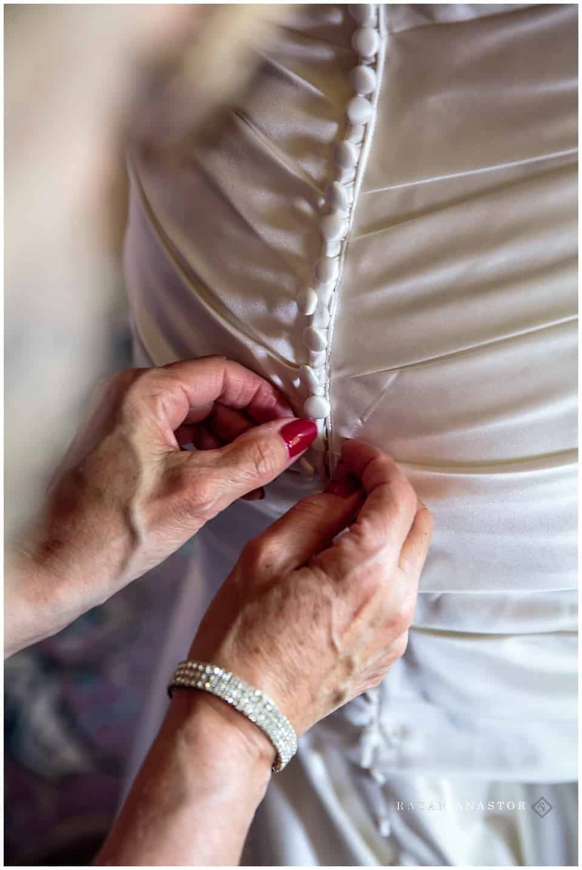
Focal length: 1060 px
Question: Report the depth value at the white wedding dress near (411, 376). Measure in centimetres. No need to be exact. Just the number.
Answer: 49

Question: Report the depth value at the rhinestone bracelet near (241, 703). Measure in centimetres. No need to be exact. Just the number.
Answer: 48

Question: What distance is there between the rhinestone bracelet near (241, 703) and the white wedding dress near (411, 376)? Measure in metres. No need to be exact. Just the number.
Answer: 0.17

